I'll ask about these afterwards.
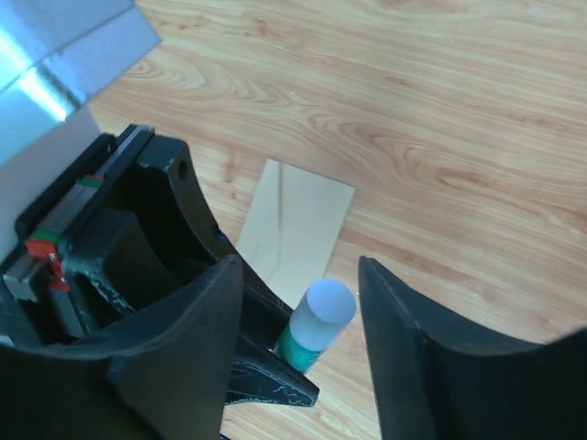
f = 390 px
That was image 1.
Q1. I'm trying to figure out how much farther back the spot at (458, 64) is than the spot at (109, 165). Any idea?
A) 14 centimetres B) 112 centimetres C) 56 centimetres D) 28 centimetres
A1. D

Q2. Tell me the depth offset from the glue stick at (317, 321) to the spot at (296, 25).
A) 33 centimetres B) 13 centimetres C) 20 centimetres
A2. A

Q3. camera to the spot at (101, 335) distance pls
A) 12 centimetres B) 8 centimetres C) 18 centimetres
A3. B

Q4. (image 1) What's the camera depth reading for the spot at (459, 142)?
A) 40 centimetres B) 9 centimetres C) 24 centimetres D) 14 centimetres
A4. A

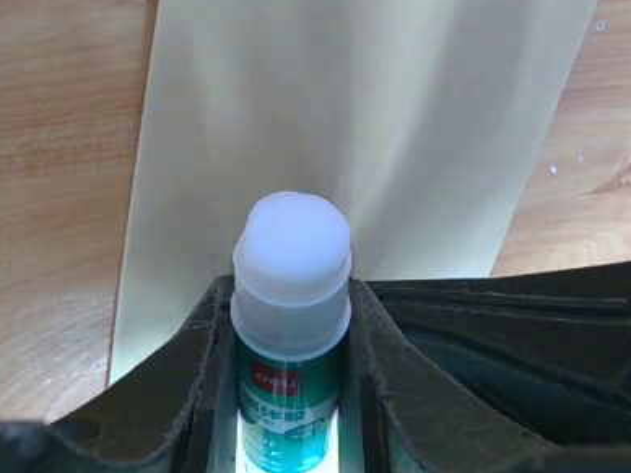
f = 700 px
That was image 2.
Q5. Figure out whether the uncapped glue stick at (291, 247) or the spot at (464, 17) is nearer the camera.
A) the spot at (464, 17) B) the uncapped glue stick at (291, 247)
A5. B

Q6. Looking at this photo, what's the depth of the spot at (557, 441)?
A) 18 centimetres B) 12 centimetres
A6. B

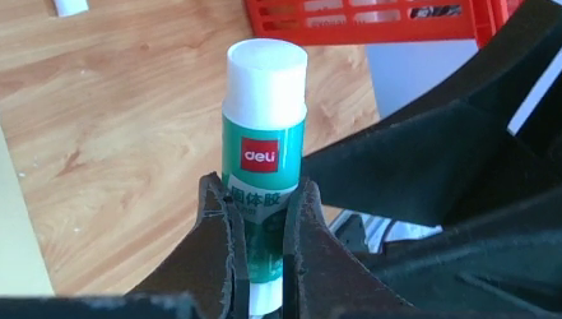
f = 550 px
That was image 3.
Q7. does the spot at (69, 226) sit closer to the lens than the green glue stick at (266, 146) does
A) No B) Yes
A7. A

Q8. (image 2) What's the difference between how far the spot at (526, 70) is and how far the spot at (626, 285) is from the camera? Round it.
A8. 4 centimetres.

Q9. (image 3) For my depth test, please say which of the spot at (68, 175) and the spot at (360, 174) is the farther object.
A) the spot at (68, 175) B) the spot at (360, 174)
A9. A

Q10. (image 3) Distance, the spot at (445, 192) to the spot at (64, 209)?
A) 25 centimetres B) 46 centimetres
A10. A

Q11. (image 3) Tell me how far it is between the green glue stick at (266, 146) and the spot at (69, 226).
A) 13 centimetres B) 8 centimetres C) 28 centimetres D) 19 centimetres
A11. C

